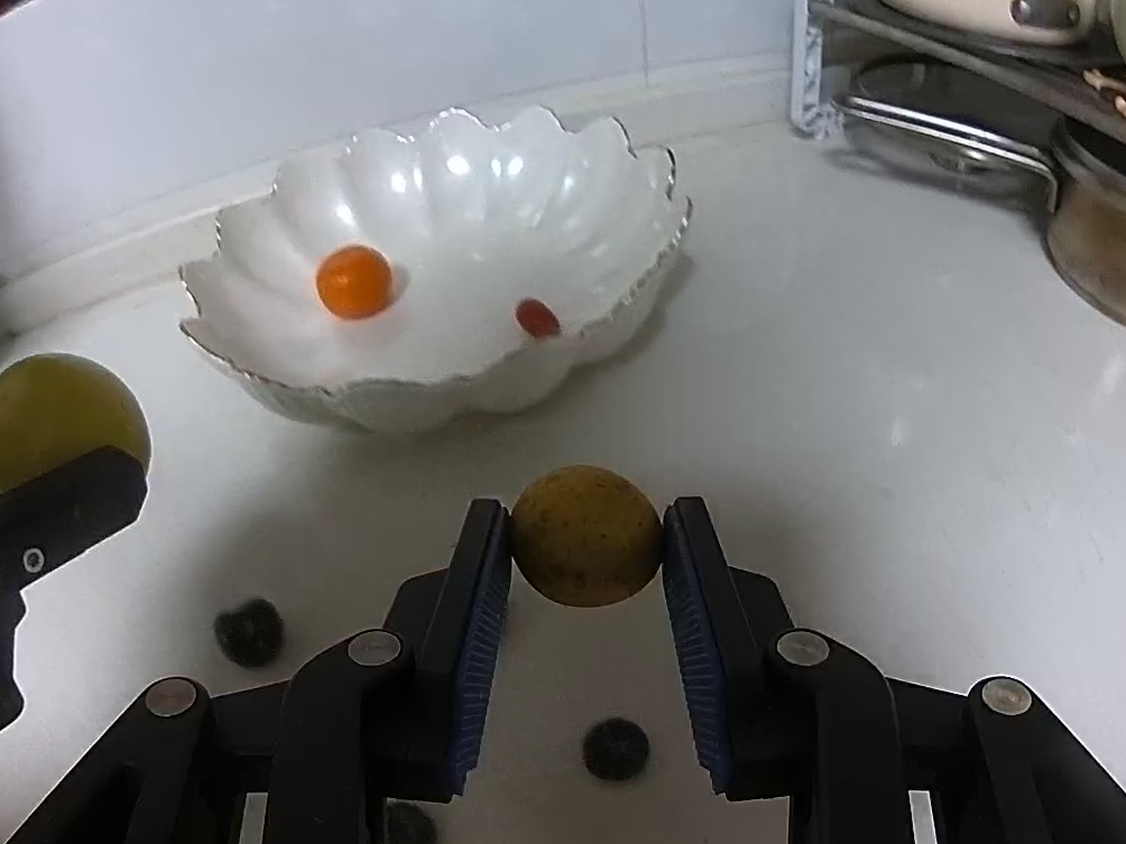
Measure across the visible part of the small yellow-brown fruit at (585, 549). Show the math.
True size ≈ 2.5 cm
Edges: (583, 607), (589, 465)
Size in the image = √((589 - 583)² + (607 - 465)²) = 142 px
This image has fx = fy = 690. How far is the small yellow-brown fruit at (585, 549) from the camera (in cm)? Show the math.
Distance from the camera = focal length · true size / size in the image = 690 · 2.5 / 142 = 12.1 cm
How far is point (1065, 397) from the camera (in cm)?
30.3
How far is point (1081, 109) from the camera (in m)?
0.299
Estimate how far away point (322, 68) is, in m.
0.451
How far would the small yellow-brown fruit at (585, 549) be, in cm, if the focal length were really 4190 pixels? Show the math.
Distance from the camera = focal length · true size / size in the image = 4190 · 2.5 / 142 = 73.8 cm
